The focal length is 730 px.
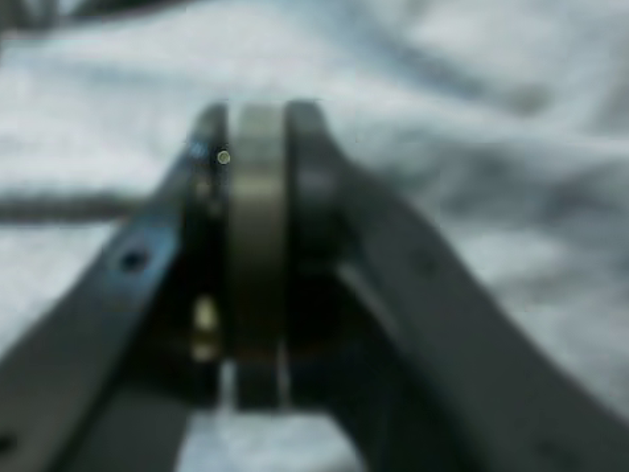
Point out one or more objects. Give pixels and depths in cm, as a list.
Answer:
- t-shirt (613,118): 17.4 cm

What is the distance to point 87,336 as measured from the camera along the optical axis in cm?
7.1

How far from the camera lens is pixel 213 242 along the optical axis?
97 mm

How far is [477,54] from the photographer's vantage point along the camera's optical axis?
0.622 ft

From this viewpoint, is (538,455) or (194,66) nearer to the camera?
(538,455)

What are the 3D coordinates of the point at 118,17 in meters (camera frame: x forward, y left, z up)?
(0.234, 0.066, 0.073)

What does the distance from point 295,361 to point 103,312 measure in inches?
1.27

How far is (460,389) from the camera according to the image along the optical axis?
65 millimetres

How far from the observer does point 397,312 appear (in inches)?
2.94

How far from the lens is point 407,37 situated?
0.197 m

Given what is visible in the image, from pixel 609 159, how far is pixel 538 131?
18 mm

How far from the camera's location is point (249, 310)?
0.095 m

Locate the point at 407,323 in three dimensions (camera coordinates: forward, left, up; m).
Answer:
(0.073, -0.009, -0.009)

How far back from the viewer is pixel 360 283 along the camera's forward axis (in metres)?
0.082

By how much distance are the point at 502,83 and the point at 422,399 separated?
0.134 metres

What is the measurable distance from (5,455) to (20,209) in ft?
0.567
